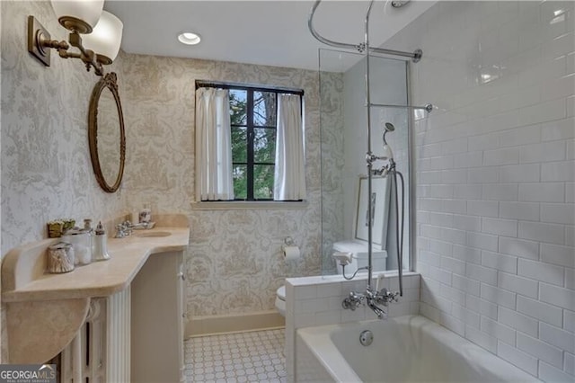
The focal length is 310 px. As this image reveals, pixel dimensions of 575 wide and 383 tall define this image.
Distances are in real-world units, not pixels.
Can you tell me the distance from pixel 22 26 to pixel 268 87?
1.98 meters

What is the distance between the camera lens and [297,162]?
2885 mm

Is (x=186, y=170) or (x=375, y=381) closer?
(x=375, y=381)

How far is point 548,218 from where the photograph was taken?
124 cm

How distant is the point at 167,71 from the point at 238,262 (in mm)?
1749

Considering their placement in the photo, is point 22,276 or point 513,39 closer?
point 22,276

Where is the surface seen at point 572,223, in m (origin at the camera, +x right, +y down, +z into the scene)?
(1.06, 0.12, 1.16)

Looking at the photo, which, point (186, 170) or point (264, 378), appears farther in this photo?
point (186, 170)

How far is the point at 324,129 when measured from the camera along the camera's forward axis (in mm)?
2439

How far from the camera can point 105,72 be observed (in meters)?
2.10

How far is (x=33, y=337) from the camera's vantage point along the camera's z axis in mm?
1059

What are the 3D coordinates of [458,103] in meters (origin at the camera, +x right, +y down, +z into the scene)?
(0.92, -0.47, 1.68)

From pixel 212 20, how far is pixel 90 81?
84cm

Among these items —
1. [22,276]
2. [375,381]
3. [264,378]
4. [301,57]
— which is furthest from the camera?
[301,57]

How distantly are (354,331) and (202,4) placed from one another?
2077 mm

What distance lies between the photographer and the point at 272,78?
2.85 meters

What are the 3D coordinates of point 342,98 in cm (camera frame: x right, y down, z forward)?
(44, -73, 247)

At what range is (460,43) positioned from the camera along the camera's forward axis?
1670 mm

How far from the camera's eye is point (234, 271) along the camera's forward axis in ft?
9.16

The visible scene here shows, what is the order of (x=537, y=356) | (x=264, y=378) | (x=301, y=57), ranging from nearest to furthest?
(x=537, y=356) < (x=264, y=378) < (x=301, y=57)

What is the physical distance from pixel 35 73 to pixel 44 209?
0.54m

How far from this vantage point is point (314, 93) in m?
2.96

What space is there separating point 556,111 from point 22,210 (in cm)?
204
